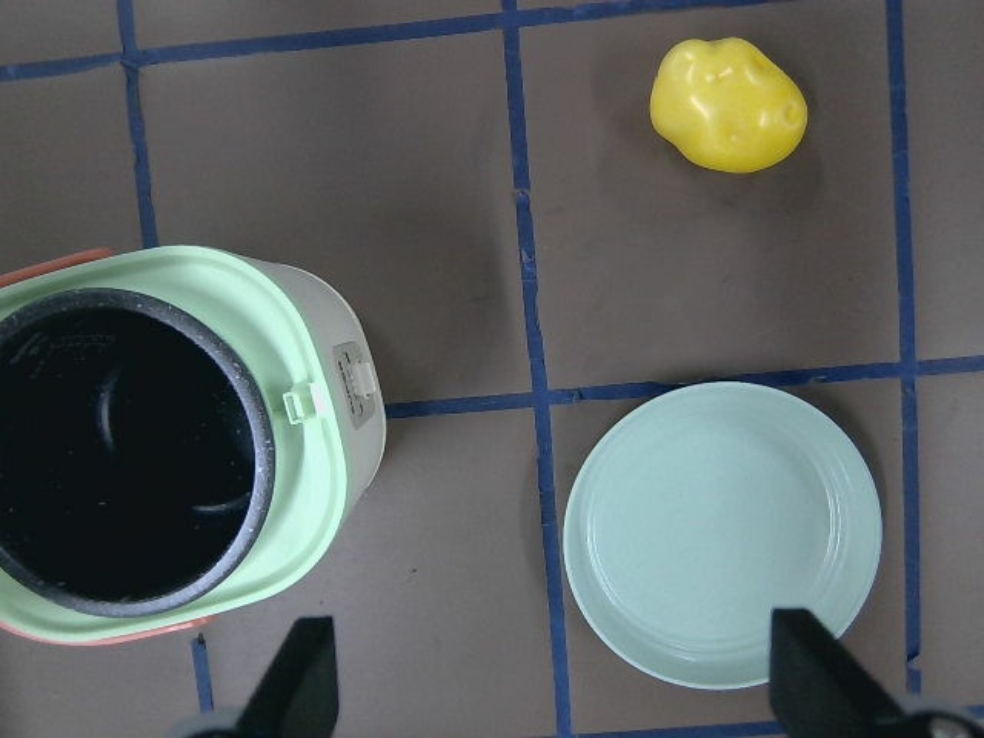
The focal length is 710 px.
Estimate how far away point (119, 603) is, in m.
0.294
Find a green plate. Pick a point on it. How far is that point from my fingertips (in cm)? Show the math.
Where the fingertips would meet: pixel (549, 631), depth: about 16.0 cm
Green plate: pixel (723, 508), depth: about 46.5 cm
Ahead = object depth - fingertip depth = 46.5 - 16.0 = 30.5 cm
Right of the fingertips: about 13.4 cm
Down from the fingertips: about 3.4 cm
Total distance = sqrt(ahead^2 + right^2 + down^2) = sqrt(30.5^2 + 13.4^2 + 3.4^2) = 33.5 cm
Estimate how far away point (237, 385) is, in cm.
28.3
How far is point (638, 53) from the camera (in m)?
0.444
